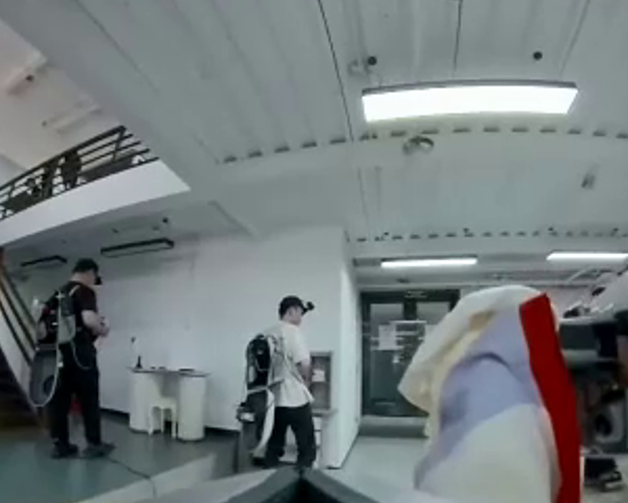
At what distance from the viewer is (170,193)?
2898 millimetres

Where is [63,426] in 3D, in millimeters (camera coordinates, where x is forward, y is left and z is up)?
(1865, 2054, -1352)

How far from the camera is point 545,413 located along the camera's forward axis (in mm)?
158

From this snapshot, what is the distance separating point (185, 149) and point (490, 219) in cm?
347.2

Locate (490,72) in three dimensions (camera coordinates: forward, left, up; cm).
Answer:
(187.0, -115.0, 120.7)

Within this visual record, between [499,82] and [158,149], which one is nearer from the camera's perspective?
[499,82]

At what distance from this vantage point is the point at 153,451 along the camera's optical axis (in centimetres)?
228.2

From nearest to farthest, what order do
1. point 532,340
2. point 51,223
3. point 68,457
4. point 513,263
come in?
point 532,340 < point 68,457 < point 51,223 < point 513,263

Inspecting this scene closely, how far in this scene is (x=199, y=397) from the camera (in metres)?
3.023

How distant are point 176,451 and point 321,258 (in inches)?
101.94

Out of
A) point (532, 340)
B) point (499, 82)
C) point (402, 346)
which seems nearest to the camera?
point (532, 340)

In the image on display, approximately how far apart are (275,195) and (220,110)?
1251 millimetres

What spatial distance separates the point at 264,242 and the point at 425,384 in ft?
12.504

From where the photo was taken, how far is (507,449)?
143 millimetres

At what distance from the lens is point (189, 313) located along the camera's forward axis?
12.563 feet

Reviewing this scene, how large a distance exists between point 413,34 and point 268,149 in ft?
5.122

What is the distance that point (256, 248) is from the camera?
3.966 m

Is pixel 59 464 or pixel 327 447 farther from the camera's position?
pixel 327 447

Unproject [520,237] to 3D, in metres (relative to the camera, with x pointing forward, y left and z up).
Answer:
(4.063, -2.870, 0.273)

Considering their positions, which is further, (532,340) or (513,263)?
(513,263)

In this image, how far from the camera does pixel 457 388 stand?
0.195 meters

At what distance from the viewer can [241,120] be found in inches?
95.06

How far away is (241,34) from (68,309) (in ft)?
7.477
